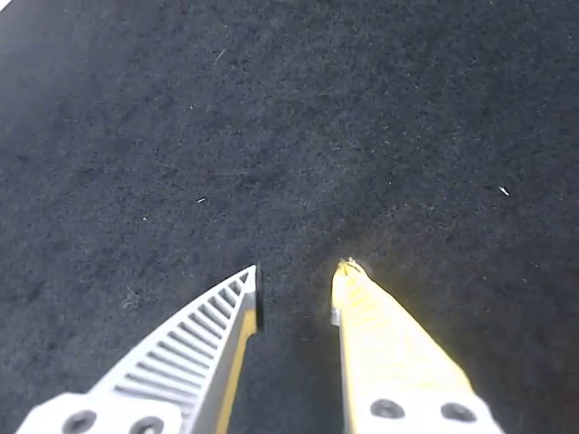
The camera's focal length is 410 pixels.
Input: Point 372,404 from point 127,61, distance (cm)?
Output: 17.8
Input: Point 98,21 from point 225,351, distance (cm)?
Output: 17.8
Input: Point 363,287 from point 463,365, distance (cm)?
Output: 5.5
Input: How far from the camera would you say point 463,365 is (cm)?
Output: 14.2
